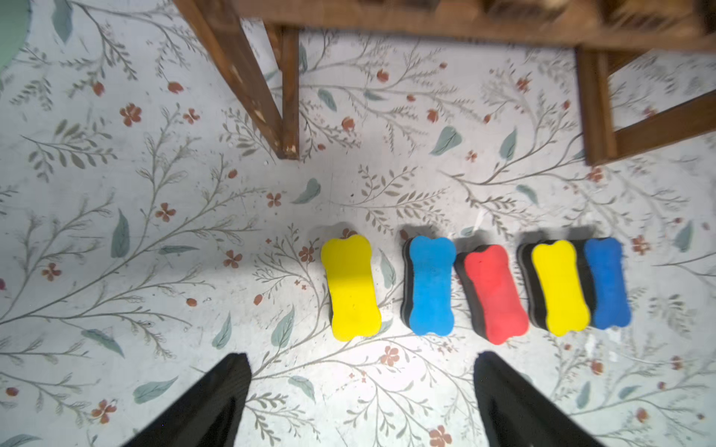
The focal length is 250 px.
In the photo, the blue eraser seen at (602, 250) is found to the right of the gripper.
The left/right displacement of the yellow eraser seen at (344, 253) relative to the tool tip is 10 millimeters left.
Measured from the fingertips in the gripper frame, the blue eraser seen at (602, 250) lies 204 millimeters right, 25 millimeters down and 113 millimeters forward.
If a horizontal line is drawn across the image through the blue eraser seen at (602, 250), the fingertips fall below it.
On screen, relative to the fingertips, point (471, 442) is lower.
